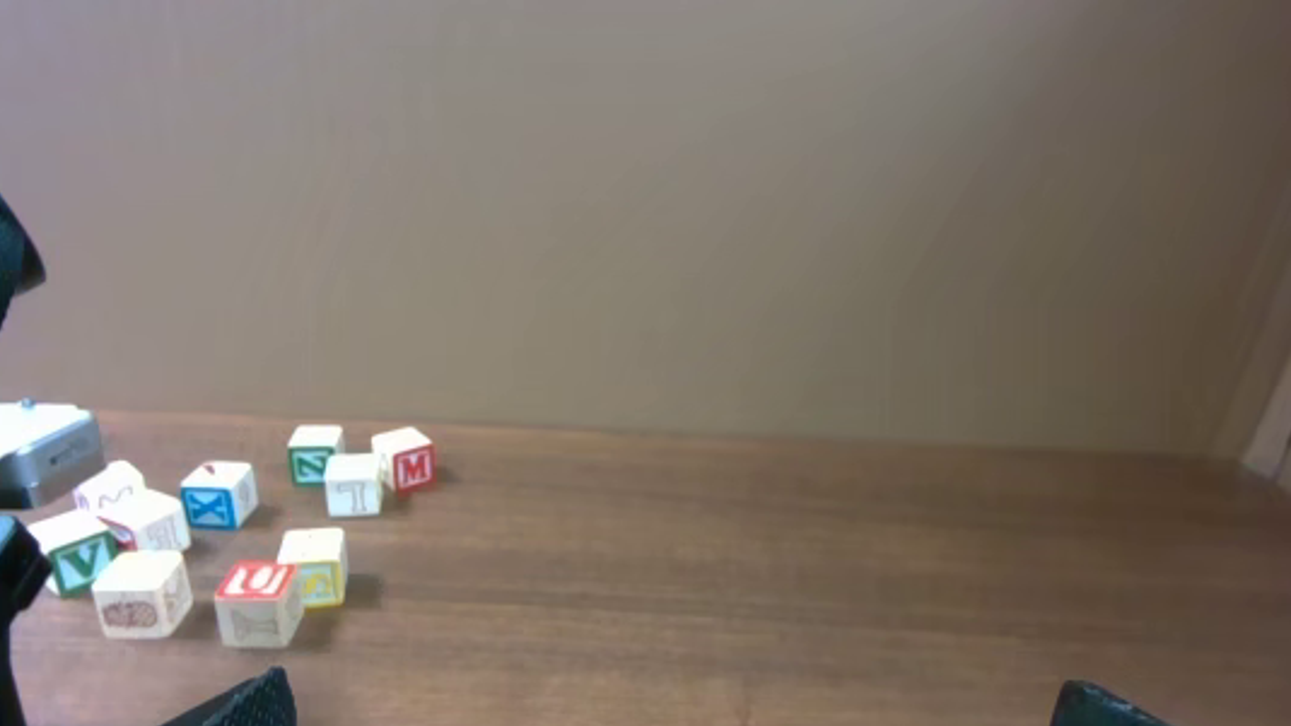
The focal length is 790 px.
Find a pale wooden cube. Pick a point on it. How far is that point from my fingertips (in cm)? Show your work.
Where the fingertips would meet: at (668, 719), depth ≈ 9.5 cm
Pale wooden cube: at (143, 599), depth ≈ 36.9 cm
Ahead = object depth - fingertip depth = 36.9 - 9.5 = 27.4 cm
Right of the fingertips ≈ -25.0 cm
Down from the fingertips ≈ 4.5 cm
Total distance = √(ahead² + right² + down²) = √(27.4² + (-25.0)² + 4.5²) = 37.4 cm
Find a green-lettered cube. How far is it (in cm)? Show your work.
Position in the image: (317, 442)
Opposite edges: (316, 425), (316, 486)
Size in pixels = 486 - 425 = 61 px
Real size ≈ 4.1 cm
Distance = focal length · real size / size in pixels = 790 · 4.1 / 61 = 53.1 cm
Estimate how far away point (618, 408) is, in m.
0.640
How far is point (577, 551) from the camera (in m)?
0.479
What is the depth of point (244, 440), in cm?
58.0
